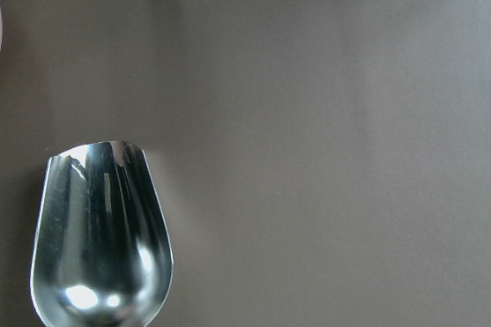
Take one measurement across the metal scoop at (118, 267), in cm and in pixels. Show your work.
True span ≈ 9.8 cm
Opposite edges: (32, 258), (171, 274)
Span in the image = √((171 - 32)² + (274 - 258)²) = 140 px
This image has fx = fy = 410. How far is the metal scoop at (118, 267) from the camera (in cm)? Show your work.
Depth = focal length · true span / span in the image = 410 · 9.8 / 140 = 28.7 cm
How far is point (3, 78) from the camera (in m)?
0.320
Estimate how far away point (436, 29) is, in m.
0.348
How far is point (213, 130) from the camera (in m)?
0.332
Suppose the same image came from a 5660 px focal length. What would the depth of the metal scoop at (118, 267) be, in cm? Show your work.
Depth = focal length · true span / span in the image = 5660 · 9.8 / 140 = 396.2 cm
